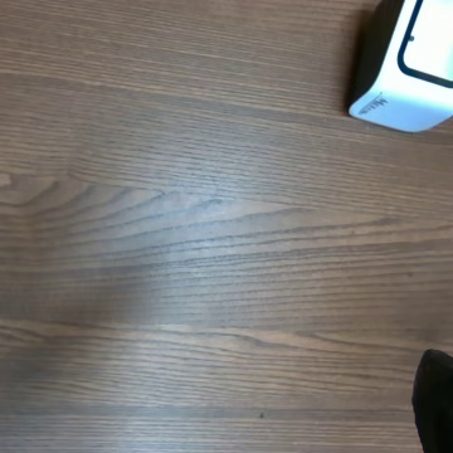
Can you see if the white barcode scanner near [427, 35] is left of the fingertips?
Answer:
no
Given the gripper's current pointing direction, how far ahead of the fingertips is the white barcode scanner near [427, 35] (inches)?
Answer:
The white barcode scanner near [427, 35] is 12.2 in ahead.
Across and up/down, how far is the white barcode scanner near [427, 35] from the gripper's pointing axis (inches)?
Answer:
In gripper coordinates, pointing the fingers straight at the white barcode scanner near [427, 35] calls for a shift of 7.8 in right and 2.7 in up.
